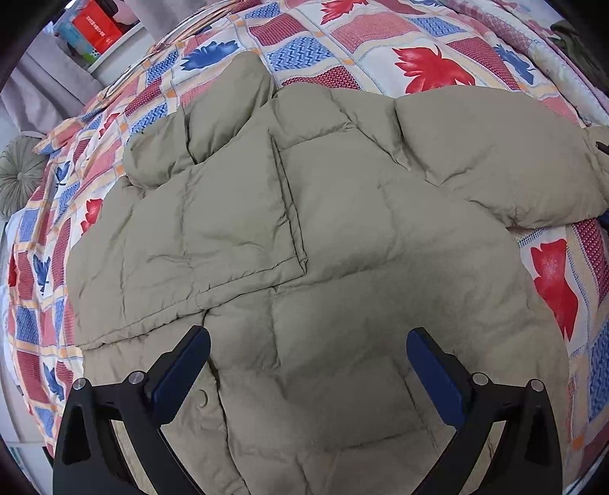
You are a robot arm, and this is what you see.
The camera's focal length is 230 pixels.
If I'm looking through this camera, how far away is the spot at (247, 128) (millimeters)? A rough figure will do. Don't use digits.
Answer:
two hundred nine millimetres
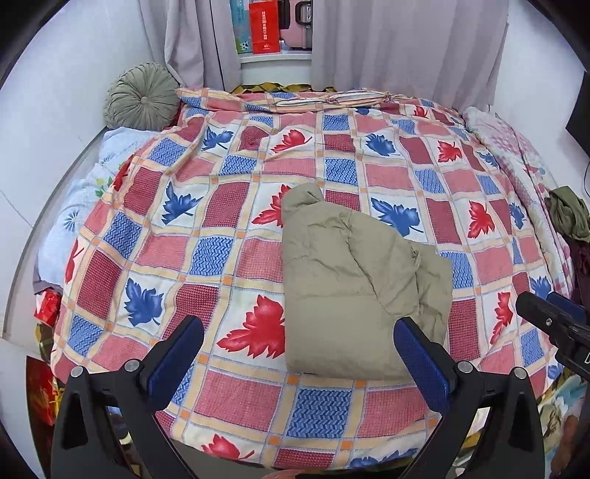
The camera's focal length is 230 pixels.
If I'm looking through this camera, how far away is the spot at (243, 430) (millimeters)? A rough figure will do. Don't use digits.
Answer:
three hundred six millimetres
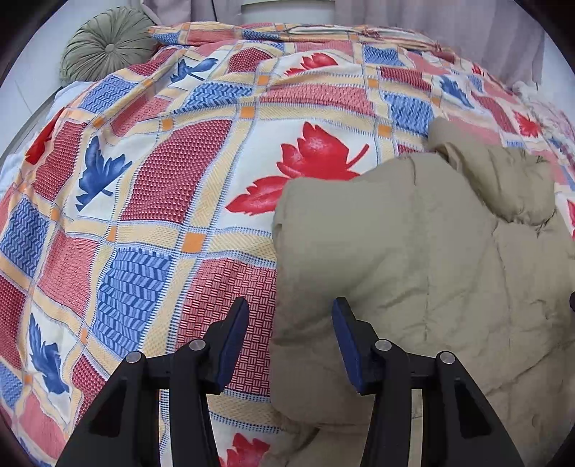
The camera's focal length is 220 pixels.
If I'm looking through this camera, how far away is the spot at (353, 255) (millimeters)? A rough figure will do. Don't use digits.
Answer:
one hundred thirty-four millimetres
